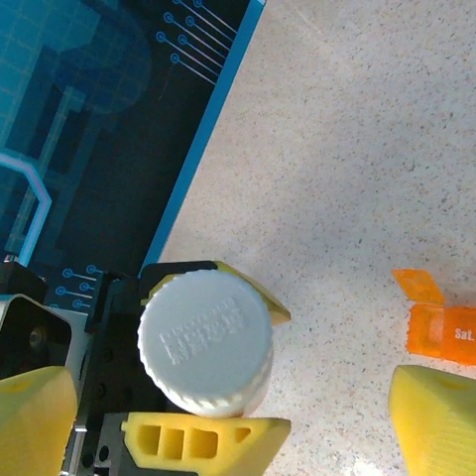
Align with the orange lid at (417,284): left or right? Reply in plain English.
Right, as far as I can tell.
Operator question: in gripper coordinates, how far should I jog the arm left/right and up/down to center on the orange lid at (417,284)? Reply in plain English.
It's 14.1cm right and 8.3cm down.
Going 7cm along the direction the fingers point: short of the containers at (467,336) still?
Yes.
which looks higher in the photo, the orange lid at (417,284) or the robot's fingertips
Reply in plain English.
The orange lid at (417,284) is higher in the photo.
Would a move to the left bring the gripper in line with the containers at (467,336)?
No.
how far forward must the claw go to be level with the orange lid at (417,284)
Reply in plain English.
The orange lid at (417,284) is 17.6cm ahead.
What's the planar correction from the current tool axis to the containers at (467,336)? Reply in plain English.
Move 16.8cm right and 10.8cm down.
